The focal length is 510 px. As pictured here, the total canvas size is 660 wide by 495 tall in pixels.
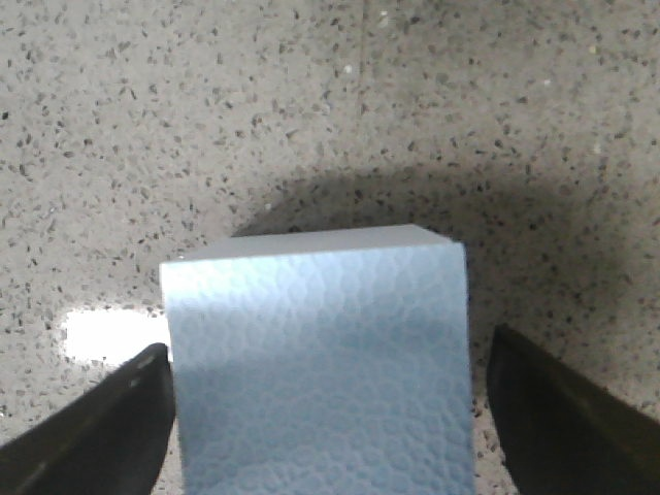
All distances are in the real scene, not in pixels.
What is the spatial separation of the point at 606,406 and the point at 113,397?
8.1cm

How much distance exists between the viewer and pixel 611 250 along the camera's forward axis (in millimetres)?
158

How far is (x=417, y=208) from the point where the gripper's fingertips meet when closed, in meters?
0.063

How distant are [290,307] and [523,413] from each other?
49 millimetres

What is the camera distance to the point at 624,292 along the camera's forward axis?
159mm

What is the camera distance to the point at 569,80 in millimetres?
154

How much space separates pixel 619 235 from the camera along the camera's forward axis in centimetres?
15.7

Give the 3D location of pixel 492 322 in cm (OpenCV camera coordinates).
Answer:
(5.2, 2.7, 16.0)

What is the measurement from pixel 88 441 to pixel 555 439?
7.5 cm

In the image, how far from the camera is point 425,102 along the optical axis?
0.509 ft

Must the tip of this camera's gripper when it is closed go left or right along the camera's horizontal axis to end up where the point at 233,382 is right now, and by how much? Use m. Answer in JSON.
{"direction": "left", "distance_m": 0.021}

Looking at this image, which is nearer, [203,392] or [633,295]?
[203,392]

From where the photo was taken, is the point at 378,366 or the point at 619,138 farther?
the point at 619,138

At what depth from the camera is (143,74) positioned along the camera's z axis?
0.156 m

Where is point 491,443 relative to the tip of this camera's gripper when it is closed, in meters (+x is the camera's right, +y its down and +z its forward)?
(0.049, 0.035, 0.047)

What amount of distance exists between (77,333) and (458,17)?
0.502 feet

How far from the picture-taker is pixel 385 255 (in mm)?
98

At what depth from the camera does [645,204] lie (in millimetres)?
156

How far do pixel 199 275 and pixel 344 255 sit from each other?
2.9 cm

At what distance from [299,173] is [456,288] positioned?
7.4 cm

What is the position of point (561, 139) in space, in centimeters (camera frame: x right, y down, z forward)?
(7.1, -2.9, 15.5)

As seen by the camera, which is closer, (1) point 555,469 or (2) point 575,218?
(1) point 555,469

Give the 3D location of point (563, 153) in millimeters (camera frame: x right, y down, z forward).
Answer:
(72, -25, 156)

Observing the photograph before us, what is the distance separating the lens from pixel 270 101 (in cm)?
15.6

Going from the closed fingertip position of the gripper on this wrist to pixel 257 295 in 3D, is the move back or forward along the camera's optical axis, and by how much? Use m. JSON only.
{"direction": "back", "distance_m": 0.017}
